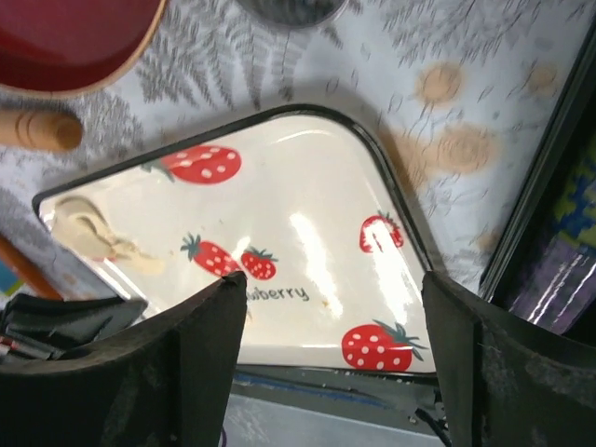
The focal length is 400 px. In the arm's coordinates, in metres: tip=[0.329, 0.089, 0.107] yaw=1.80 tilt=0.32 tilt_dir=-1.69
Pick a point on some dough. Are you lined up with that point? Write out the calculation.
Dough: pixel (91, 235)
Going straight down, the gripper lands at: (392, 135)
Error right in the picture ≈ -0.270 m
Error up in the picture ≈ -0.146 m
Picture right, in the arm's axes = (cos(yaw), sin(yaw)) = (cos(1.80), sin(1.80)) = (-0.227, 0.974)
Picture up, in the arm's axes = (-sin(yaw), cos(yaw)) = (-0.974, -0.227)
Move = error right × picture right + error up × picture up = -0.270 × (-0.227, 0.974) + (-0.146) × (-0.974, -0.227) = (0.203, -0.230) m
Goal = tip + move = (0.329, 0.089) + (0.203, -0.230) = (0.532, -0.141) m
Distance to move = √(0.203² + (-0.230)²) = 0.307 m
Lined up (within 0.02 m)? 0.307 ≥ 0.02, so no
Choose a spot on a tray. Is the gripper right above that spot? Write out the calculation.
Tray: pixel (310, 205)
Going straight down, the gripper lands at: (392, 135)
Error right in the picture ≈ -0.050 m
Error up in the picture ≈ -0.062 m
Picture right, in the arm's axes = (cos(yaw), sin(yaw)) = (cos(1.80), sin(1.80)) = (-0.227, 0.974)
Picture up, in the arm's axes = (-sin(yaw), cos(yaw)) = (-0.974, -0.227)
Move = error right × picture right + error up × picture up = -0.050 × (-0.227, 0.974) + (-0.062) × (-0.974, -0.227) = (0.072, -0.035) m
Goal = tip + move = (0.329, 0.089) + (0.072, -0.035) = (0.401, 0.054) m
Distance to move = √(0.072² + (-0.035)²) = 0.080 m
Lined up (within 0.02 m)? 0.080 ≥ 0.02, so no
